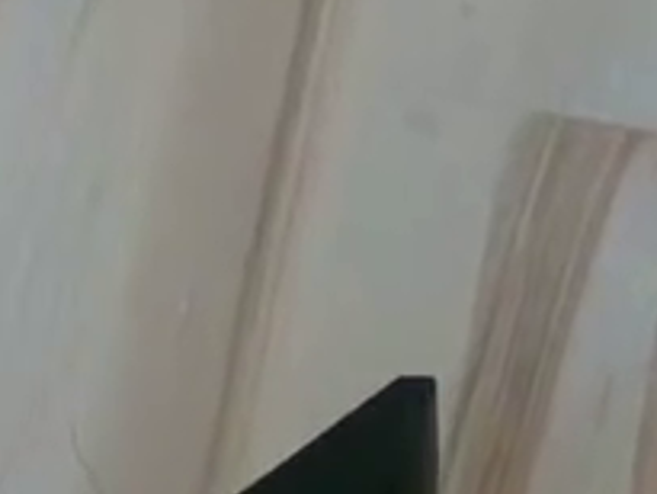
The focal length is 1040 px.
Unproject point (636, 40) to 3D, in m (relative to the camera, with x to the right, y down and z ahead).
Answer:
(0.077, -0.052, 0.250)

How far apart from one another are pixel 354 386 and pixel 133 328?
0.186 feet

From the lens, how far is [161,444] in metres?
0.26

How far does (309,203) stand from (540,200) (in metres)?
0.06

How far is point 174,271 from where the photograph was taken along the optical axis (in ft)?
0.87

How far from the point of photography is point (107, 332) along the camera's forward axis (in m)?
0.27

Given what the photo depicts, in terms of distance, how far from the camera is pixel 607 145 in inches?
9.76

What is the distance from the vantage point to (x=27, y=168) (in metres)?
0.28

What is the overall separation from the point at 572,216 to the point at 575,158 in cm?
1.4

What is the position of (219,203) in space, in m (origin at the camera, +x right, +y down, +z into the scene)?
(-0.025, -0.011, 0.266)

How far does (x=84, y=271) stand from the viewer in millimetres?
271

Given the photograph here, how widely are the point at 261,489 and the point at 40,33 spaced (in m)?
0.23

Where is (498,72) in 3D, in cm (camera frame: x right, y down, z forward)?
(4.3, -4.4, 25.7)

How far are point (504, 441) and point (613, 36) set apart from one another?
10.3 cm

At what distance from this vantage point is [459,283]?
0.822 ft

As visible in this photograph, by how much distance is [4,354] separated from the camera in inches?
10.69

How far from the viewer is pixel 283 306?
0.849ft
